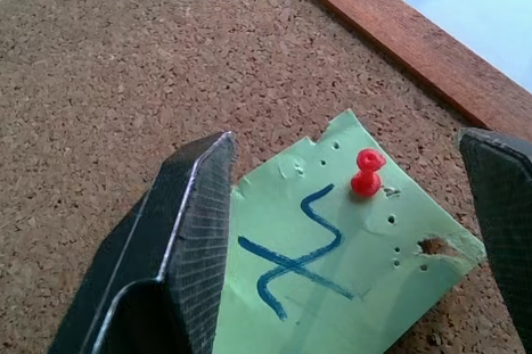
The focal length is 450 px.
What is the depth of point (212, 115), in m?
0.126
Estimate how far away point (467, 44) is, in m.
0.149
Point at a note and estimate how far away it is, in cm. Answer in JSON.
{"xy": [322, 291], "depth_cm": 10.1}
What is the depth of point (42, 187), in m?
0.117
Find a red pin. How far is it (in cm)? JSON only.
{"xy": [365, 172], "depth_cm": 11.2}
